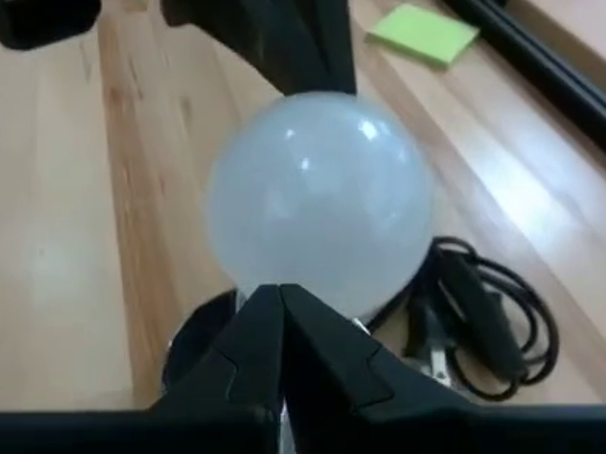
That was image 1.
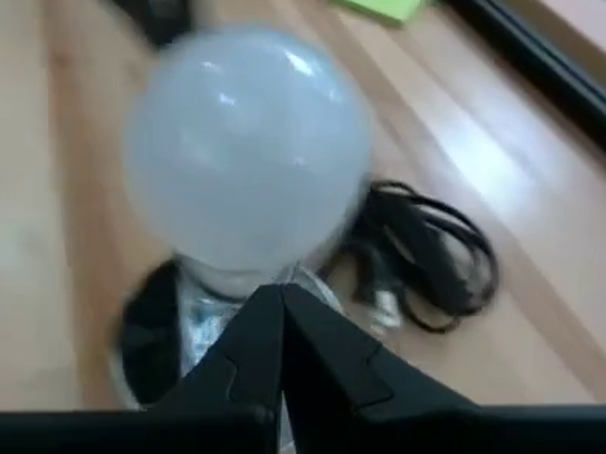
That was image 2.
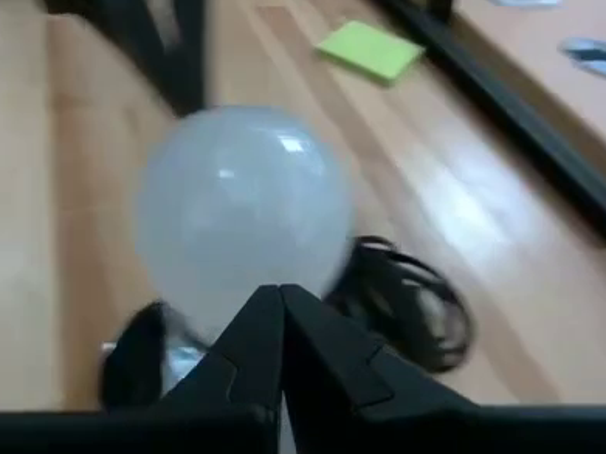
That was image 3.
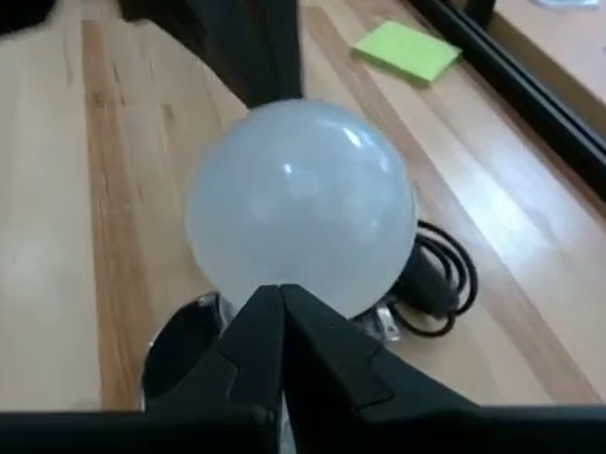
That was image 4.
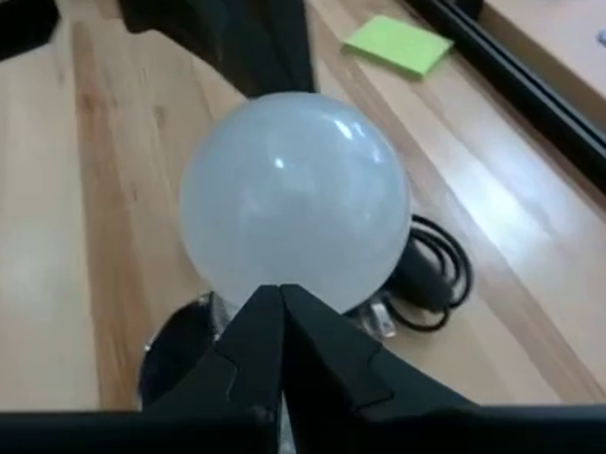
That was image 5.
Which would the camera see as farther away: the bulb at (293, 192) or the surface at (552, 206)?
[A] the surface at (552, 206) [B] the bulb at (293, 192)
A
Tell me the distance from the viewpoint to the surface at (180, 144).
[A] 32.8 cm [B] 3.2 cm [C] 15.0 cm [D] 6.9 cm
A
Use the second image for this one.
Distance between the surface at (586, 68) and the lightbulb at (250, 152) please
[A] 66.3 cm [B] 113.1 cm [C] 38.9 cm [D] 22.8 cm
C
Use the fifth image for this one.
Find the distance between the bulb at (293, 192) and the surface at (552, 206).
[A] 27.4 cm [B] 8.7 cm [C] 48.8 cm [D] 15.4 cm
A
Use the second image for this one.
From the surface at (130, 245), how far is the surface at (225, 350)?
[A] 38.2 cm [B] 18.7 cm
B
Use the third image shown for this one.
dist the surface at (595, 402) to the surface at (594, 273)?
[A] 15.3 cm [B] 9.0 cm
B
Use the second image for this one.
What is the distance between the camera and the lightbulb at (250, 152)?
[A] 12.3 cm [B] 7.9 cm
A
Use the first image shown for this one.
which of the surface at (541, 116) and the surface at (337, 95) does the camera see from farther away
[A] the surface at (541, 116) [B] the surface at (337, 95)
A
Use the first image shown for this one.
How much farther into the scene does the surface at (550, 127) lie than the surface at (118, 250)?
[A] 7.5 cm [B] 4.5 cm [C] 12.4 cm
C
